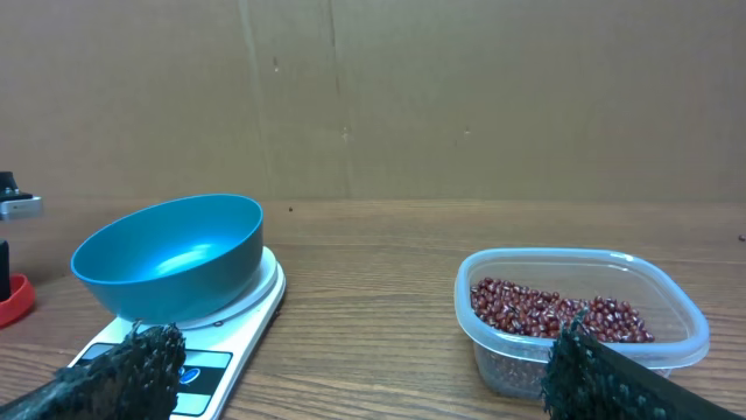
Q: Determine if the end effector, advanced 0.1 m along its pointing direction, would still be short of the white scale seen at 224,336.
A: yes
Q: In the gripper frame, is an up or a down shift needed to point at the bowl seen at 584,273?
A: down
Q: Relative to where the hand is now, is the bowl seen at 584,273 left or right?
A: right
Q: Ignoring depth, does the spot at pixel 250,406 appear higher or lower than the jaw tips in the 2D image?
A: lower
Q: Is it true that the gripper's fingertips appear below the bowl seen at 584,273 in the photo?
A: yes
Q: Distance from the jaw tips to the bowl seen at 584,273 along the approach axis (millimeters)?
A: approximately 202 mm
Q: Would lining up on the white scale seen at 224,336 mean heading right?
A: no
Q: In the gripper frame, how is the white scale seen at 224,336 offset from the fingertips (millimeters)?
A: 132 mm to the left; 174 mm down; 187 mm forward
